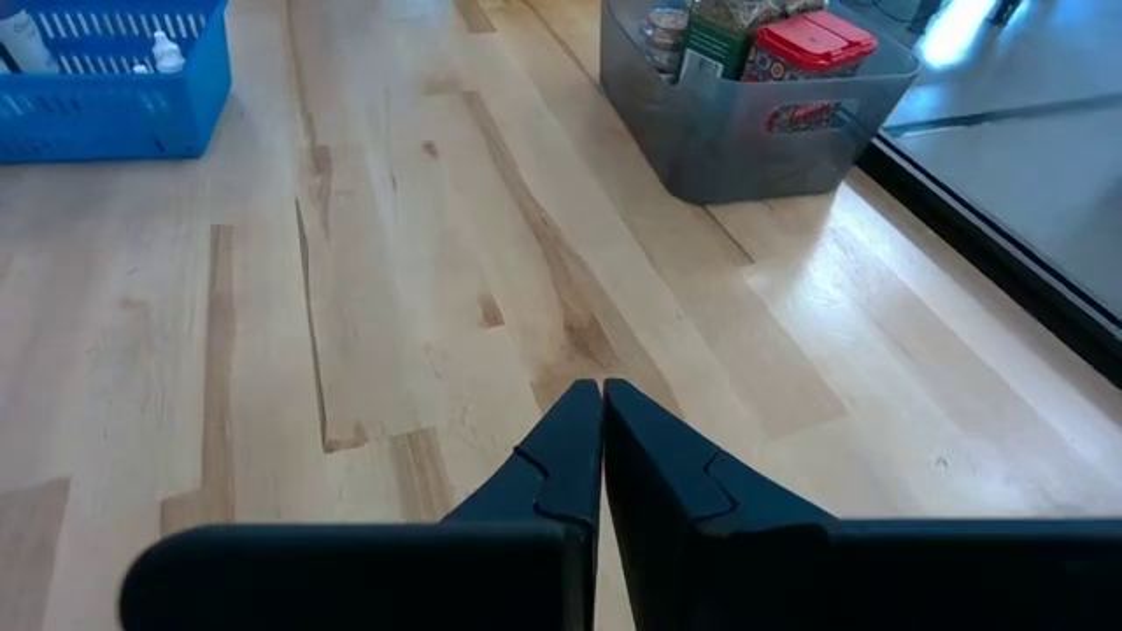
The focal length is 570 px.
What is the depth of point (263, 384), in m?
0.243
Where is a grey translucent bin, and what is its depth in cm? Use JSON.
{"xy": [723, 160], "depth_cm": 32.2}
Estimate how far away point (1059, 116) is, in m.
2.174
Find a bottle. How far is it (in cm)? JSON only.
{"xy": [165, 51], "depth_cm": 33.7}
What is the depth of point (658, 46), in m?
0.378
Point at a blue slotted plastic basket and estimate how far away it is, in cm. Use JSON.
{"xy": [95, 113], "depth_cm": 30.6}
